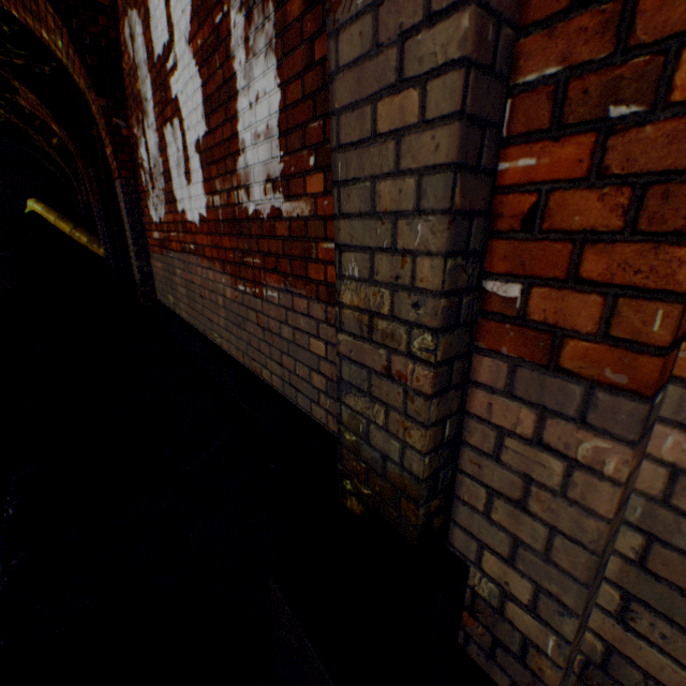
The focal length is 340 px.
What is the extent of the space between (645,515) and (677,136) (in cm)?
78

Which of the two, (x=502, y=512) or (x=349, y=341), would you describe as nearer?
(x=502, y=512)

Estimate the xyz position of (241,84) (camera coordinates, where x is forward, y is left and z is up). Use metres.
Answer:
(1.80, 0.53, 1.36)

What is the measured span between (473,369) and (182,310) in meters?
3.67

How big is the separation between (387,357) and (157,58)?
11.5ft

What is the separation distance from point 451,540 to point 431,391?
524 millimetres

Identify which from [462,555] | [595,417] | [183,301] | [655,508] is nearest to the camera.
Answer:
[595,417]

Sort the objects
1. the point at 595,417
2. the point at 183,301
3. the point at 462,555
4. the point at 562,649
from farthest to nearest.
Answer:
1. the point at 183,301
2. the point at 462,555
3. the point at 562,649
4. the point at 595,417

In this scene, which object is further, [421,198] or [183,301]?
[183,301]

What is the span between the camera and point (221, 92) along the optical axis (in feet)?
6.62

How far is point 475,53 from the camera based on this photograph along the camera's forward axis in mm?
677

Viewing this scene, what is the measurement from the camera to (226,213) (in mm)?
2299

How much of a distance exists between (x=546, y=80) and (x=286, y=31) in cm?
126

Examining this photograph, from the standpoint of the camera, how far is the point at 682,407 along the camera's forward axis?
70 centimetres

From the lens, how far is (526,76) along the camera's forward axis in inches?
26.6

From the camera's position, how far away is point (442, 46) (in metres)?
0.70

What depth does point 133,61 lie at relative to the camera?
139 inches

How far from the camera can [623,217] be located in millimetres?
600

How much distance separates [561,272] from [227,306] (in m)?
2.35

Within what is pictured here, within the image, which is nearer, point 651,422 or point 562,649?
point 651,422

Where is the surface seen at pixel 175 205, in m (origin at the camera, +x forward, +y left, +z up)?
(3.28, 1.60, 1.32)

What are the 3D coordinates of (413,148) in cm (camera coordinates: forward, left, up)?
(80, -16, 46)

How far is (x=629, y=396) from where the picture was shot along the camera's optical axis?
0.64 m
